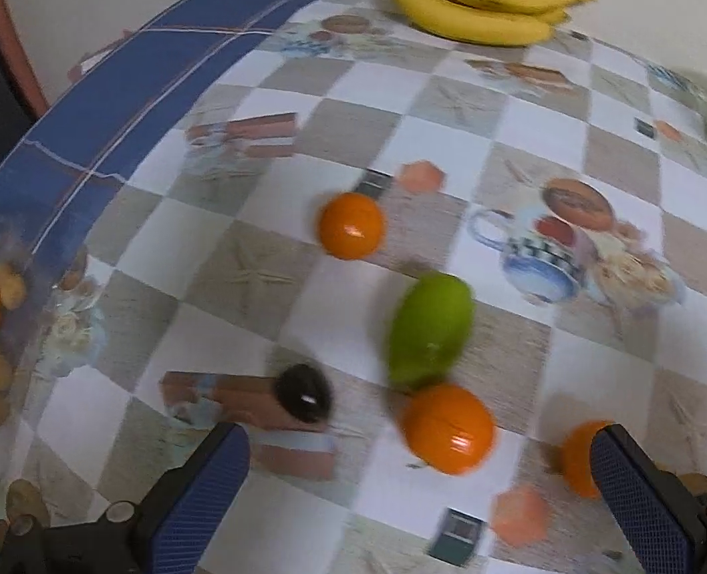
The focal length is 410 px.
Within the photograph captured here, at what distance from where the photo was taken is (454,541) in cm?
15.5

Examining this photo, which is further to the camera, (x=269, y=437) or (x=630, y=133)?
(x=630, y=133)

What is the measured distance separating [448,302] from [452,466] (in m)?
0.071

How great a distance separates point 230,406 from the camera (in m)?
0.196

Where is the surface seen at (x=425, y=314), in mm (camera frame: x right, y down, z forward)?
(31, 12, 176)

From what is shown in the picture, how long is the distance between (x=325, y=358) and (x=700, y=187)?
0.315 m

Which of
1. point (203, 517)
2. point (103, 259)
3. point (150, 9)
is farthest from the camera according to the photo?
point (150, 9)

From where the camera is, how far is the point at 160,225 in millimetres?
256

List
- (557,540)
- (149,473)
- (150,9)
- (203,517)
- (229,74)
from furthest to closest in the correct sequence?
(150,9), (229,74), (149,473), (557,540), (203,517)

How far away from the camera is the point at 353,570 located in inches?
6.05

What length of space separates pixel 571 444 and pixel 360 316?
4.79 inches

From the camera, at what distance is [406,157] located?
26.2 centimetres

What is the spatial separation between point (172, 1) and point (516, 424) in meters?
0.774

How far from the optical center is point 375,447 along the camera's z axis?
7.10 inches

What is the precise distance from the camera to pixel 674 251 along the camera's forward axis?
0.698 feet

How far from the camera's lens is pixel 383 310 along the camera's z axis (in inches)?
8.41

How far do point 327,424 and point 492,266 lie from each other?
0.123 m

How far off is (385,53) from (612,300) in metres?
0.282

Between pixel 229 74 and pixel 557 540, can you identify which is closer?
pixel 557 540

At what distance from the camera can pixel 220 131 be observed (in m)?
0.294

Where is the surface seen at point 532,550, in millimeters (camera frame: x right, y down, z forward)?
(78, 122, 148)

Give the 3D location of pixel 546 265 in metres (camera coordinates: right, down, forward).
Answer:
(0.109, -0.013, 0.216)
